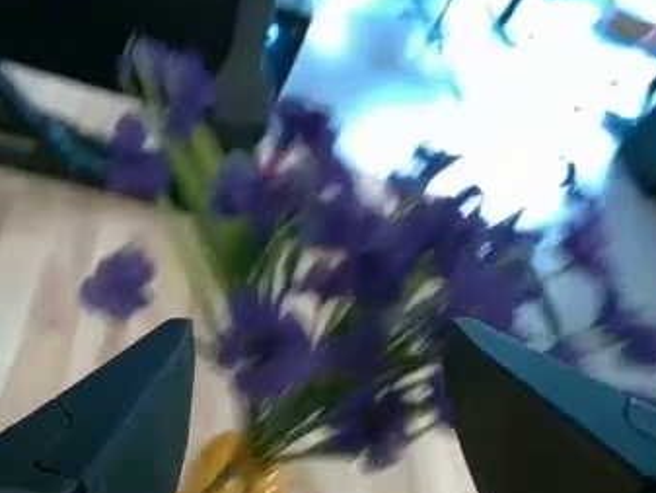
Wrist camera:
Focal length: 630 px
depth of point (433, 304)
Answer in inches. 9.6 in
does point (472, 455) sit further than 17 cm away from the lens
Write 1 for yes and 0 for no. 0
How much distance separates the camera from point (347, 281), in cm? 24.1 cm
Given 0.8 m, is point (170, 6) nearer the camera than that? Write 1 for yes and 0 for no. 0
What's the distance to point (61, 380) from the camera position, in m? 0.495 m
